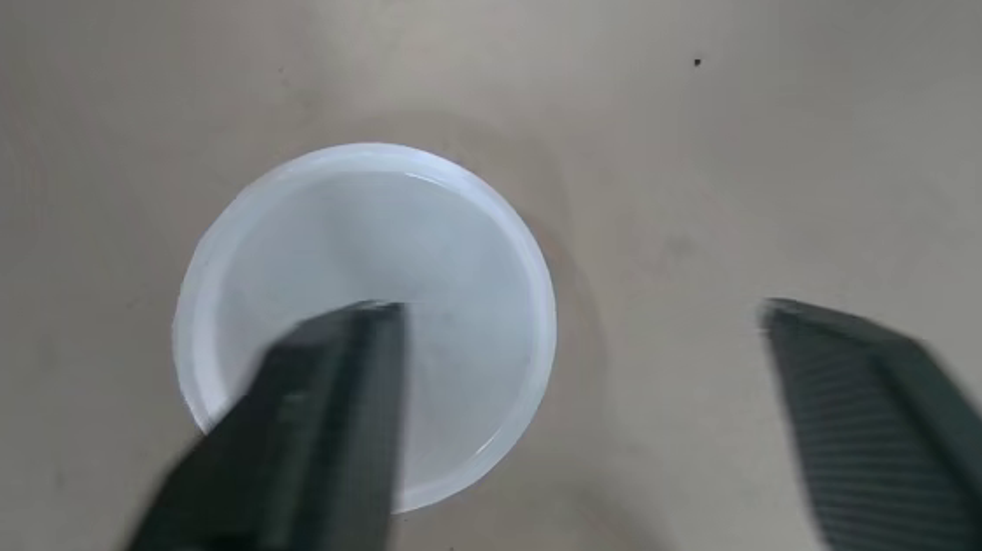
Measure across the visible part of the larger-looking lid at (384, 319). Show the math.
Real size ≈ 6.6 cm
Edges: (200, 241), (545, 387)
Apparent size = √((545 − 200)² + (387 − 241)²) = 375 px
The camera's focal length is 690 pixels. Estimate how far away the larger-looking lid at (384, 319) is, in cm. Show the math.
Distance from the camera = focal length × real size / apparent size = 690 × 6.6 / 375 = 12.1 cm
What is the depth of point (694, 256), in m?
0.127
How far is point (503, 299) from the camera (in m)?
0.121
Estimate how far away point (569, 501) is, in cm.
11.9
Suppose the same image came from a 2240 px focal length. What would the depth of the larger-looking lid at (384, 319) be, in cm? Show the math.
Distance from the camera = focal length × real size / apparent size = 2240 × 6.6 / 375 = 39.4 cm
